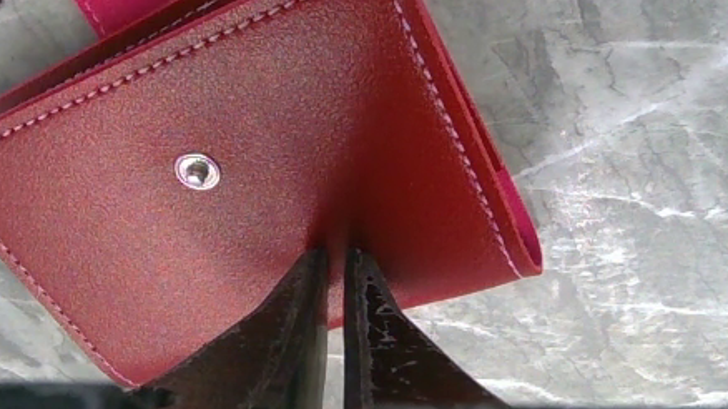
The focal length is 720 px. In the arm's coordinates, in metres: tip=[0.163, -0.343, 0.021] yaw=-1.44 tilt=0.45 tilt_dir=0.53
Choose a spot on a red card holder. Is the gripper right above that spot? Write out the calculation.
Red card holder: pixel (285, 77)
Going straight down, the gripper lands at: (352, 233)
Error right in the picture ≈ -0.007 m
Error up in the picture ≈ 0.043 m
Picture right, in the arm's axes = (cos(yaw), sin(yaw)) = (cos(-1.44), sin(-1.44)) = (0.130, -0.991)
Picture up, in the arm's axes = (-sin(yaw), cos(yaw)) = (0.991, 0.130)
Move = error right · picture right + error up · picture up = -0.007 · (0.130, -0.991) + 0.043 · (0.991, 0.130) = (0.042, 0.013) m
Target = tip + move = (0.163, -0.343) + (0.042, 0.013) = (0.205, -0.330) m
Length of the move = √(0.042² + 0.013²) = 0.044 m
Lined up (within 0.02 m)? 0.044 ≥ 0.02, so no
